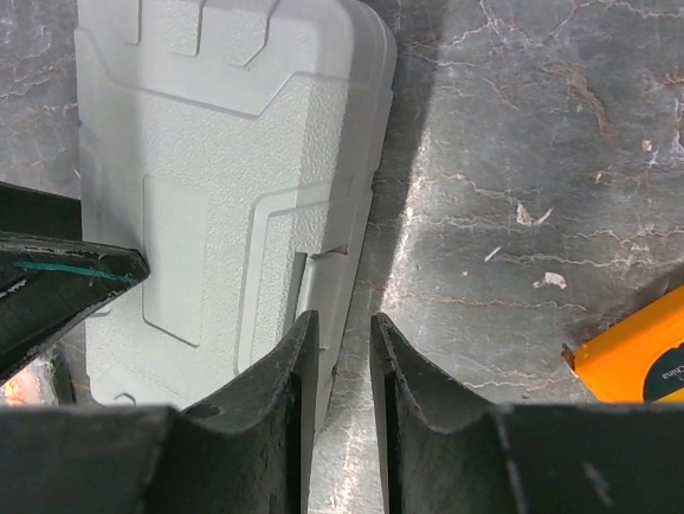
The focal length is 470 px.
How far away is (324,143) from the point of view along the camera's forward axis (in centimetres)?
13.8

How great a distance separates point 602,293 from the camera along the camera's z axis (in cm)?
15.8

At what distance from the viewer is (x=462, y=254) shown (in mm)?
176

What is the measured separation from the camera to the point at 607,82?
0.14 metres

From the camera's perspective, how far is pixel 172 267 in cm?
18.0

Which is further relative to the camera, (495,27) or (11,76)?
(11,76)

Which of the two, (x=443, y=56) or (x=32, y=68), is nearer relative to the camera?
(x=443, y=56)

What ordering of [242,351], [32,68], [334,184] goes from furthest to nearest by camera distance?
[32,68]
[242,351]
[334,184]

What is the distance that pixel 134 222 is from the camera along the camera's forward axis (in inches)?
7.22

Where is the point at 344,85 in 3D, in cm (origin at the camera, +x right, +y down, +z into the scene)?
(0.1, -4.8, 13.2)

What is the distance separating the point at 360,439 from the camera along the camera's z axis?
0.725 feet

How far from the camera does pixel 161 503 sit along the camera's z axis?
0.108 feet

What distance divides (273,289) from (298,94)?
0.211ft

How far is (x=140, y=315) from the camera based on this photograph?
0.20 m

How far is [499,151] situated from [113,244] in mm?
157

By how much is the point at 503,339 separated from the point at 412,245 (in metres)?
0.05

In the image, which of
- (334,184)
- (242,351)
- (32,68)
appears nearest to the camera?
(334,184)

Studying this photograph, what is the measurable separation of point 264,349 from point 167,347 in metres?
0.05

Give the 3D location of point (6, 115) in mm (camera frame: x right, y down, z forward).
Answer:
(-200, -84, 279)

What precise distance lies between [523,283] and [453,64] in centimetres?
8.2

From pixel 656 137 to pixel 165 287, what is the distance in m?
0.18

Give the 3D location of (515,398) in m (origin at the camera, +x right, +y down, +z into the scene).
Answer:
(0.069, 0.056, 0.181)

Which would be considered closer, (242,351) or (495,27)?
(495,27)
